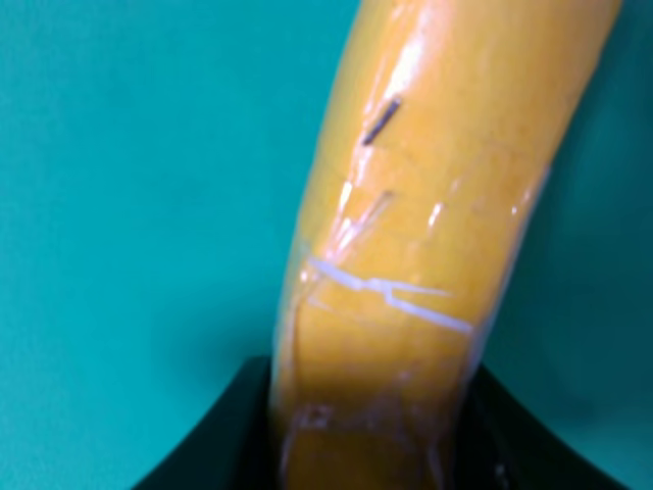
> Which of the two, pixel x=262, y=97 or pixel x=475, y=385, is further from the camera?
pixel x=262, y=97
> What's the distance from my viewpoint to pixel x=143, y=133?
approx. 0.130 meters
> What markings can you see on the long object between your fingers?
Pale, jagged crease-like lines and a short dark streak
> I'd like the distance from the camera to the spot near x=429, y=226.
approx. 0.082 meters
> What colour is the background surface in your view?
The background surface is teal.
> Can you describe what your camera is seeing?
A long, rounded yellow-orange object with a shiny, clear plastic-like covering is in front of a teal surface, with black gripper fingers at the bottom of the view.
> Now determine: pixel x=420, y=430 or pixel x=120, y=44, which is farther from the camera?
pixel x=120, y=44
